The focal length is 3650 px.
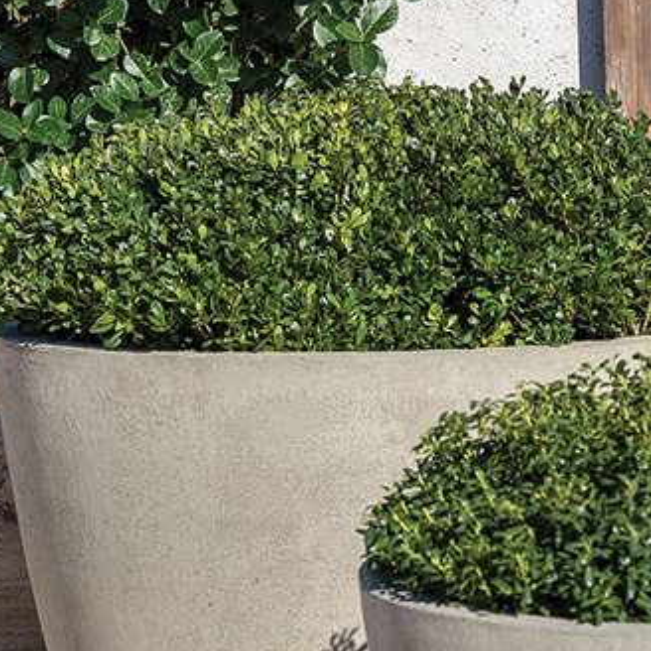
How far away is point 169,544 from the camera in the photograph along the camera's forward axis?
561 centimetres

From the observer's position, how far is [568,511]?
4168 mm

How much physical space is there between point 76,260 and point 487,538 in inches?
69.0

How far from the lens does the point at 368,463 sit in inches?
213

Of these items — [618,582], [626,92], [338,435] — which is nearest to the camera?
[618,582]

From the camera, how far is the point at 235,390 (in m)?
5.45

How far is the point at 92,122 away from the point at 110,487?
1759 millimetres

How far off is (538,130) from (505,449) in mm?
1448

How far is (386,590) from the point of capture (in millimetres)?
4382

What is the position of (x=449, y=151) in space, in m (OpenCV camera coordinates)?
(0.20, -0.28, 5.80)

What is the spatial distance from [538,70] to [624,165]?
239 centimetres

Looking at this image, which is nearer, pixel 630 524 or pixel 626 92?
pixel 630 524

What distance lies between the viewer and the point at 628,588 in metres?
4.04

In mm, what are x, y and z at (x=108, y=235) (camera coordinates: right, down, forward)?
(-346, -144, 5827)

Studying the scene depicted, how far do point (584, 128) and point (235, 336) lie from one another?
2.64ft

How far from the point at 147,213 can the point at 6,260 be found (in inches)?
20.3

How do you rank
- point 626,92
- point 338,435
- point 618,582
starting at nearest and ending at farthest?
point 618,582 < point 338,435 < point 626,92

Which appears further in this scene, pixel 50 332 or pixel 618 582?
pixel 50 332

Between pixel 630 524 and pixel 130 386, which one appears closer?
pixel 630 524

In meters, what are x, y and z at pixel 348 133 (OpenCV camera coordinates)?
(0.04, -0.31, 5.92)

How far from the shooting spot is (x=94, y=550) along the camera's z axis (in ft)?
18.9

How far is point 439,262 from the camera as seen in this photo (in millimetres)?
5614

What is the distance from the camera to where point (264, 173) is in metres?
5.81
